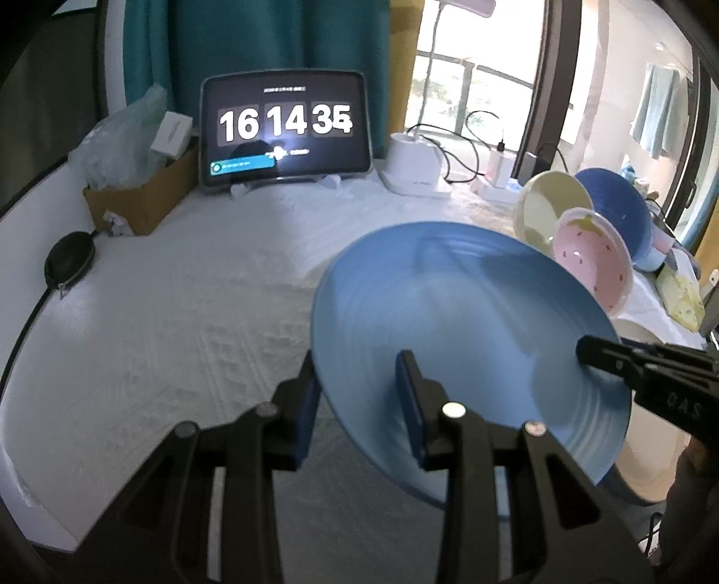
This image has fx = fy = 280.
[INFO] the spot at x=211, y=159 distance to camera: 30.6 cm
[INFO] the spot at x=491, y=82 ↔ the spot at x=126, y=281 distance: 229.2 cm
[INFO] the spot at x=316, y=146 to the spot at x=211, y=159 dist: 14.8 cm
